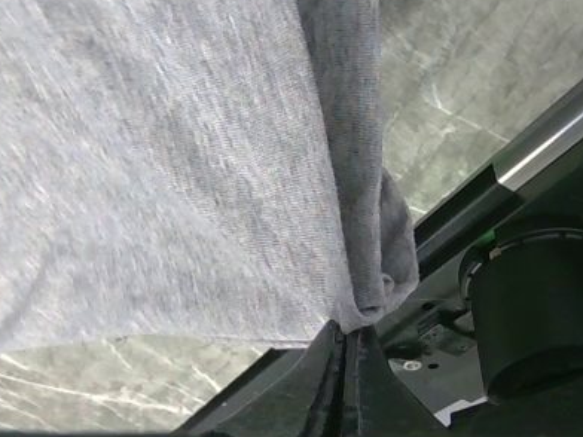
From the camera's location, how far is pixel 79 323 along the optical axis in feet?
0.923

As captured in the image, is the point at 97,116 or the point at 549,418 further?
the point at 97,116

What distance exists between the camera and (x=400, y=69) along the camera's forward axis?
197 mm

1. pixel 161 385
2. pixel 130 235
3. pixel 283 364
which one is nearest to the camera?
pixel 130 235

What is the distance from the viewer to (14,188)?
0.236 meters

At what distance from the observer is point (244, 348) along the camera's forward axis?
330mm

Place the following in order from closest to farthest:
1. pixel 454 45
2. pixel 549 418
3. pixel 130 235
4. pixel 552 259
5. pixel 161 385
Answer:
pixel 549 418
pixel 454 45
pixel 552 259
pixel 130 235
pixel 161 385

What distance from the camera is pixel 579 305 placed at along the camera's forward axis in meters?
0.196

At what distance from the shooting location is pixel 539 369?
0.195 m

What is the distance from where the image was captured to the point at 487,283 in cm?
22.5

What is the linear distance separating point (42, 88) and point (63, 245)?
72mm

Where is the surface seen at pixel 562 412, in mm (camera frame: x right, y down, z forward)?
(76, 55, 153)

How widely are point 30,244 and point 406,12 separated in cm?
17.6

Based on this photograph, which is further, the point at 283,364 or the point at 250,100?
the point at 283,364

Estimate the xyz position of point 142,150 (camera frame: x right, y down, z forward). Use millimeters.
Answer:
(-52, -23, 216)

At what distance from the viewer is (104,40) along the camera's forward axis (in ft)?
0.629

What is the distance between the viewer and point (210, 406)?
383 mm

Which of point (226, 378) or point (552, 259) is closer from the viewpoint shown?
point (552, 259)

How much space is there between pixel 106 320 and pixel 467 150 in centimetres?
17.7

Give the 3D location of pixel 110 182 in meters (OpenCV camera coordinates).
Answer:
(-0.066, -0.013, 0.229)

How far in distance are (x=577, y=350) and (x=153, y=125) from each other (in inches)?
6.49

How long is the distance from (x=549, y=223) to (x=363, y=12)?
114 millimetres

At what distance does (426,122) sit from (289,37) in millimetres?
62
